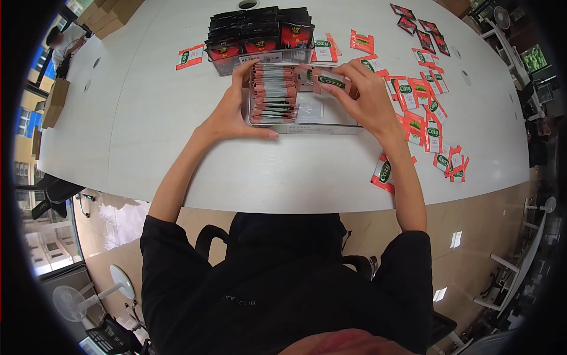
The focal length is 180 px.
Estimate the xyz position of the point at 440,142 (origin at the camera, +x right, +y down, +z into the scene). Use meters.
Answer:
(0.382, -0.058, 0.350)

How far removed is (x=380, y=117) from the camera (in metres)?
0.25

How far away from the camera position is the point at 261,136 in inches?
11.67

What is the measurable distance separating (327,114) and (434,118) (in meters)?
0.30

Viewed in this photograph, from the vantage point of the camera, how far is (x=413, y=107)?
0.36 metres

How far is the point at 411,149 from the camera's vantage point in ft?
1.16

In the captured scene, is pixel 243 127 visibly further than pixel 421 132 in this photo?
No

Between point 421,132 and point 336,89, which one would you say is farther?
point 421,132

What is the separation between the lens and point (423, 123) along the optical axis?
1.165 ft

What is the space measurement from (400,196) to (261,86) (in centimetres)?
31.8

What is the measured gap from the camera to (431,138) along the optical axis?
35.1 cm

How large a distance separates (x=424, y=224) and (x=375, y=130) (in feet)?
0.75

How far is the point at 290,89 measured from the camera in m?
0.28

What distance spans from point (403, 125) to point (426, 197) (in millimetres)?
184

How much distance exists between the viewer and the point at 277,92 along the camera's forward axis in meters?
0.27

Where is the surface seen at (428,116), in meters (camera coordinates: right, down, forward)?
(0.349, -0.122, 0.358)

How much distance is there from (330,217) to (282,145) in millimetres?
350

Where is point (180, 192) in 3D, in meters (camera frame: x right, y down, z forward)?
(-0.215, 0.053, 0.299)

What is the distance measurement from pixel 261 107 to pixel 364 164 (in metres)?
0.23

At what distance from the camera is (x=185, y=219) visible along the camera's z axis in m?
0.99
